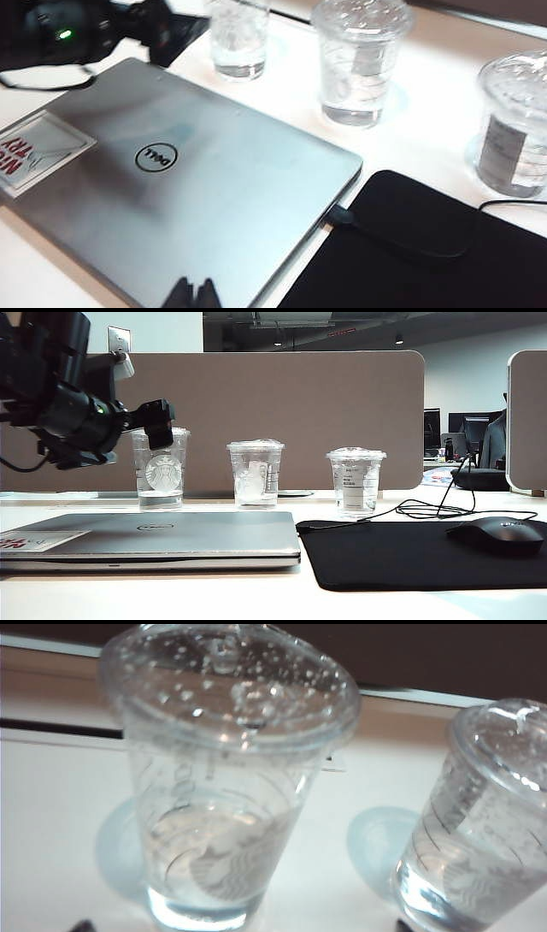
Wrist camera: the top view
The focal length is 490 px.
The approach-axis offset between the TCP and the laptop located at x=185, y=197 is 26.2cm.
In this image, the laptop located at x=185, y=197 sits on the gripper's left.
